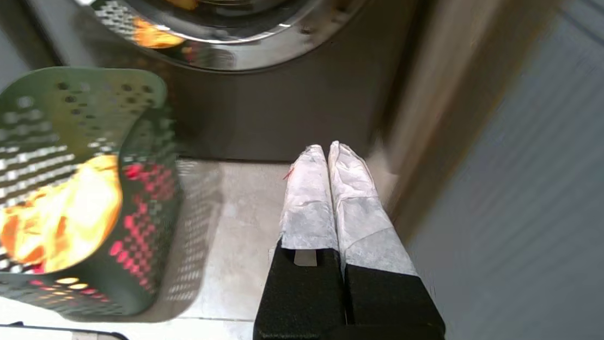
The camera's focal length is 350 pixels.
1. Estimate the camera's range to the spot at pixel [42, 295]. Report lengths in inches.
19.6 in, roughly.
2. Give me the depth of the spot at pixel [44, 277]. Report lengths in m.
The spot at pixel [44, 277] sits about 0.425 m away.
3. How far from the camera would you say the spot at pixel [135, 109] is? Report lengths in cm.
The spot at pixel [135, 109] sits about 69.6 cm away.
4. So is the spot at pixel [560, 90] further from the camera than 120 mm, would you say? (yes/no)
Yes
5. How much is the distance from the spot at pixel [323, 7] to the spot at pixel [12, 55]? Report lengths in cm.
I'd say 62.3 cm.
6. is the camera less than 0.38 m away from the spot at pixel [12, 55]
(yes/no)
No
